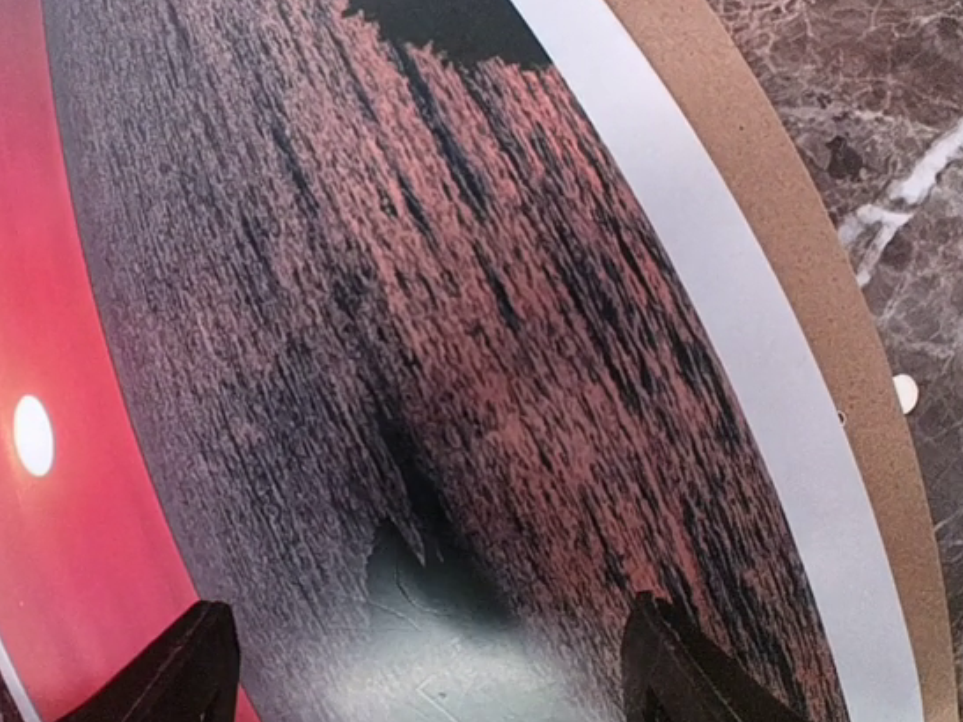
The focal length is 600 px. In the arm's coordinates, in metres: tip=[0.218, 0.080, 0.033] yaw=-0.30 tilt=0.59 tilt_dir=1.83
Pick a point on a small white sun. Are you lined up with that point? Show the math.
Small white sun: at (34, 442)
Where the gripper would land: (466, 591)
Offset right in the picture ≈ -0.145 m
Offset up in the picture ≈ 0.019 m
Picture right, in the arm's axes = (cos(yaw), sin(yaw)) = (cos(-0.30), sin(-0.30)) = (0.955, -0.296)
Picture up, in the arm's axes = (-sin(yaw), cos(yaw)) = (0.296, 0.955)
Move = offset right × picture right + offset up × picture up = -0.145 × (0.955, -0.296) + 0.019 × (0.296, 0.955) = (-0.133, 0.061) m
New position = tip + move = (0.218, 0.080) + (-0.133, 0.061) = (0.085, 0.141) m
Distance to move = √((-0.133)² + 0.061²) = 0.146 m
Lined up (within 0.02 m)? 0.146 ≥ 0.02, so no
